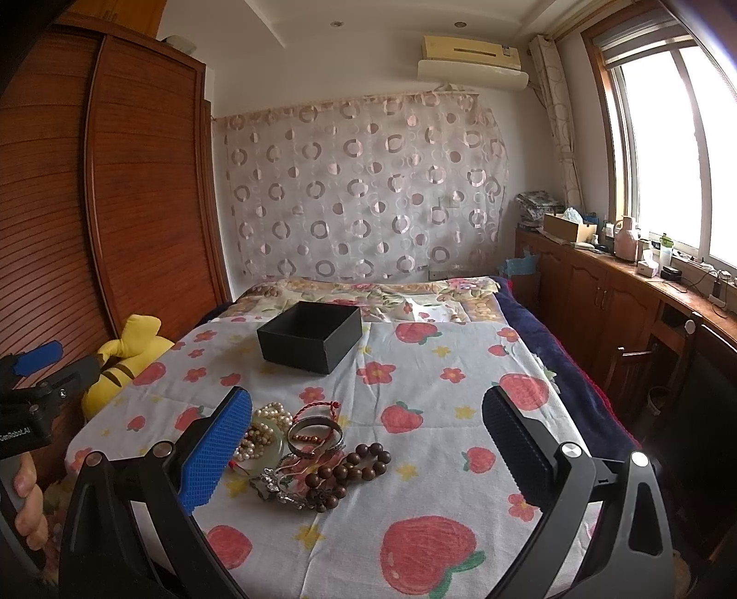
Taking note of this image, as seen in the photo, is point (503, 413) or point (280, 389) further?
point (280, 389)

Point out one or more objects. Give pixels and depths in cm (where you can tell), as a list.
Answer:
- red cord bracelet (318,408)
- fruit-print bedspread (437,460): 24.9 cm

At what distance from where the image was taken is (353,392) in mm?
361

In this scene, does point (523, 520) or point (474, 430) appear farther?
point (474, 430)

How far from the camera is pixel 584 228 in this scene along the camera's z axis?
4.248ft

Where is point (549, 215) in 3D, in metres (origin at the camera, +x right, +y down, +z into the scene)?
(1.224, -0.644, 1.536)

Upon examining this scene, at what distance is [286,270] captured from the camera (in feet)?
7.58

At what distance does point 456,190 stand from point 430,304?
1.19 m

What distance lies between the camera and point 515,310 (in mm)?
1141

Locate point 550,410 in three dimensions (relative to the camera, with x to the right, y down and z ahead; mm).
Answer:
(227, 123, 283)

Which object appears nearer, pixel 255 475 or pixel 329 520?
pixel 329 520

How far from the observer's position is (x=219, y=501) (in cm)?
20.1

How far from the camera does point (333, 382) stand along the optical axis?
0.38m

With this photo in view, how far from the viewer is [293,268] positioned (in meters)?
2.30

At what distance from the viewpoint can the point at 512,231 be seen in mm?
2050

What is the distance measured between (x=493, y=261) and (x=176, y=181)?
2241mm

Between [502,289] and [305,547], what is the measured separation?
1.43m

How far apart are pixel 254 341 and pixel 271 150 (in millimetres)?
2021
